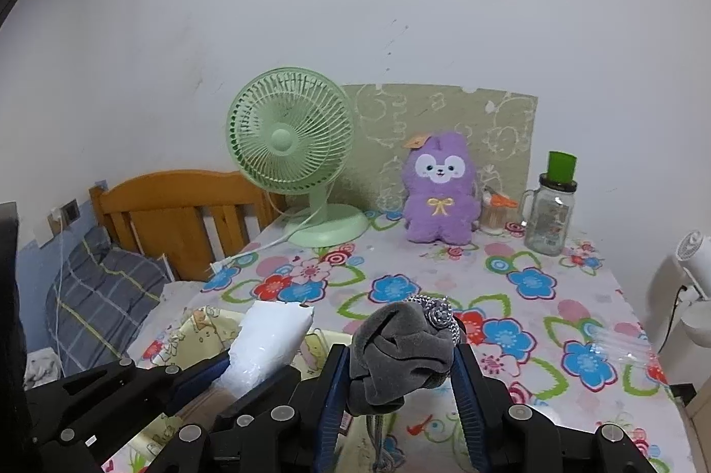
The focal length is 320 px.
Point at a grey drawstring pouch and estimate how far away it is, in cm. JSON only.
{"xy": [398, 356], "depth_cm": 10.3}
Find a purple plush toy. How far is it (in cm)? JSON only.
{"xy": [441, 208], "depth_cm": 54.0}
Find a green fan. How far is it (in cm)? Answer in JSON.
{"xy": [290, 125], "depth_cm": 40.4}
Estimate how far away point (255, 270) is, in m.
0.501
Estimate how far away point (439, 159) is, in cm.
55.1
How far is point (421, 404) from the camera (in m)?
0.296
